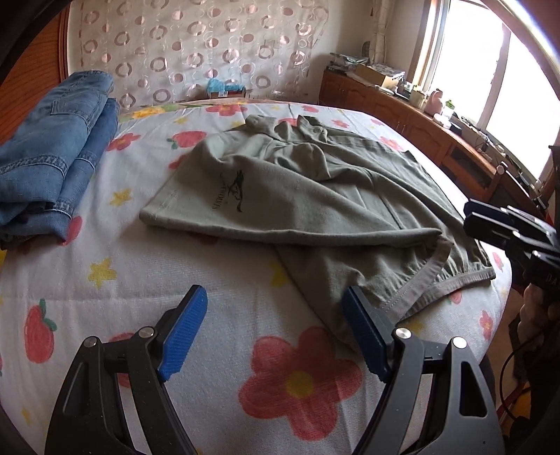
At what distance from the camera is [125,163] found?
0.189 metres

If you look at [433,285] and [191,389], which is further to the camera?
[433,285]

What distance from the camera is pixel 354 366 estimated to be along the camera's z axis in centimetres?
10.1

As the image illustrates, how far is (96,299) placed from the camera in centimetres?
10.1

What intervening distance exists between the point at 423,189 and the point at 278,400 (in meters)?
0.274

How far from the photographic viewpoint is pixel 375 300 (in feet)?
0.379

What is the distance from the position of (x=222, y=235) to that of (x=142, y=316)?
0.073 metres

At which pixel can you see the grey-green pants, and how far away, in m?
(315, 196), 0.159 m

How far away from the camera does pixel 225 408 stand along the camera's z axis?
8.0cm

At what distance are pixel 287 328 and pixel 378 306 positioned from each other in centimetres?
5.5

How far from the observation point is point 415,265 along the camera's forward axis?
135mm

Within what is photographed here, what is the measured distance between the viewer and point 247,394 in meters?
0.087

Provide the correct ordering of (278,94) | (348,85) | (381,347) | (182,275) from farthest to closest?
(278,94)
(348,85)
(182,275)
(381,347)

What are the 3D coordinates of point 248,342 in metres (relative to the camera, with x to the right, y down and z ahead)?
(-0.013, 0.054, 0.104)

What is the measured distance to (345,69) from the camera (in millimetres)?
1474

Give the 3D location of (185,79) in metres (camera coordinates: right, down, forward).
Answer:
(-0.757, -1.349, 1.405)

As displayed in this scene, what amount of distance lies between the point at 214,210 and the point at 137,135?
20.0cm

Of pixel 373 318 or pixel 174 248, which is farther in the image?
pixel 174 248
